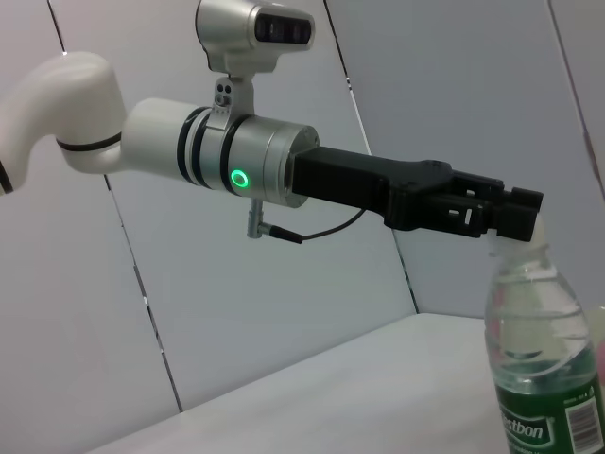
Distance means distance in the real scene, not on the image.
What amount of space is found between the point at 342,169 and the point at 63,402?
58.7 cm

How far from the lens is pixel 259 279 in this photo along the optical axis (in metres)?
0.863

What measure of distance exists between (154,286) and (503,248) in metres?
0.579

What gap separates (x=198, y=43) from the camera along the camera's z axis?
0.852 meters

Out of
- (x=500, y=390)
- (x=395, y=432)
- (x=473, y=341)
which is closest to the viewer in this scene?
(x=500, y=390)

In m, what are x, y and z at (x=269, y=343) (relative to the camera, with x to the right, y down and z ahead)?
(-0.059, 0.174, 0.863)

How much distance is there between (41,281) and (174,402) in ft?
0.801

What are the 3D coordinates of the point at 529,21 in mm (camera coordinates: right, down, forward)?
(227, -213, 595)

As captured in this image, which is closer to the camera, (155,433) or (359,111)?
(155,433)

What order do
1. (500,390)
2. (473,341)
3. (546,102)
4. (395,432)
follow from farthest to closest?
(473,341), (546,102), (395,432), (500,390)

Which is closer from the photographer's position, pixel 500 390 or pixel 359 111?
pixel 500 390

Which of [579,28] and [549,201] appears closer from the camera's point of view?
[579,28]

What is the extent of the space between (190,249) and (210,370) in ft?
0.581

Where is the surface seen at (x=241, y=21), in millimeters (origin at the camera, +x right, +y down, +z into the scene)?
(-42, -127, 354)

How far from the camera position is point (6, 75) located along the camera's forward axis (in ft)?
2.484

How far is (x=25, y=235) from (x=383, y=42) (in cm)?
55.6

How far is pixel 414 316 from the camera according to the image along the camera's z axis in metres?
0.935

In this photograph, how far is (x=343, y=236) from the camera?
916 millimetres

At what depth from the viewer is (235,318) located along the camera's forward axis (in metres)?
0.847

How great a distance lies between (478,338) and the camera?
72.9 cm

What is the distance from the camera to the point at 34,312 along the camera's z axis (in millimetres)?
752

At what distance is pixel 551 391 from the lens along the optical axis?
33.2cm

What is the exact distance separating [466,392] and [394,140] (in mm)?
420
